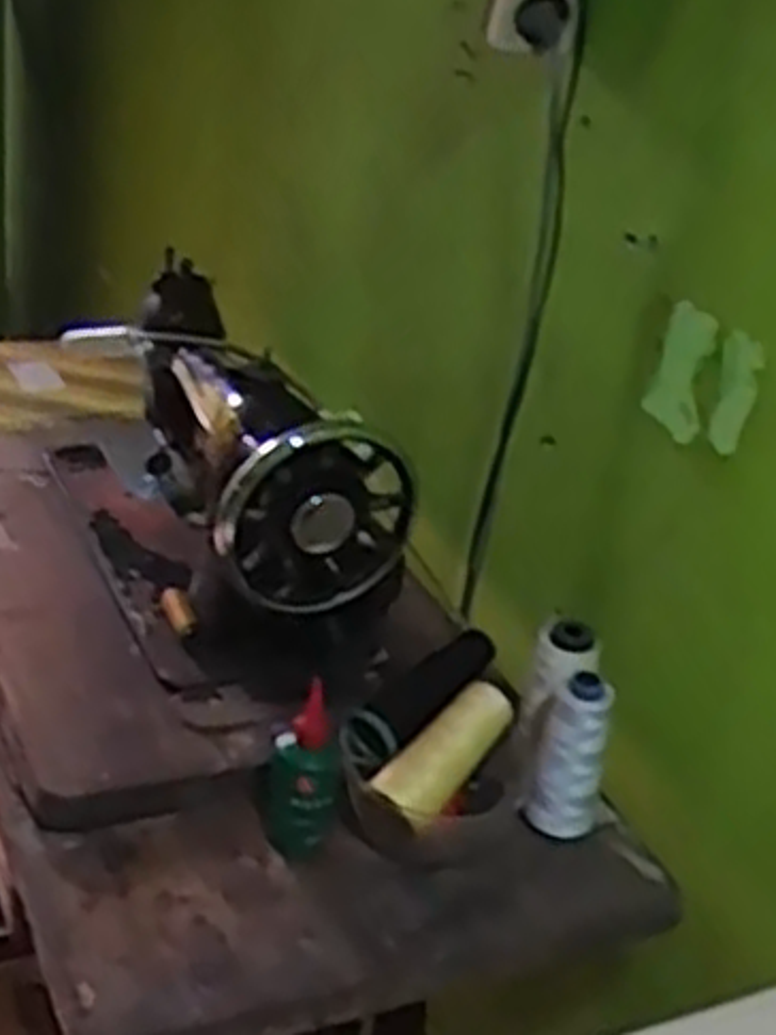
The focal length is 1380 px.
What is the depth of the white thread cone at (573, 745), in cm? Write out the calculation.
Opposite edges: (579, 671), (556, 840)
Actual size ≈ 10.7 cm
Size in the image = √((579 − 556)² + (840 − 671)²) = 171 px
Distance = focal length × actual size ÷ size in the image = 1380 × 10.7 ÷ 171 = 86.4 cm
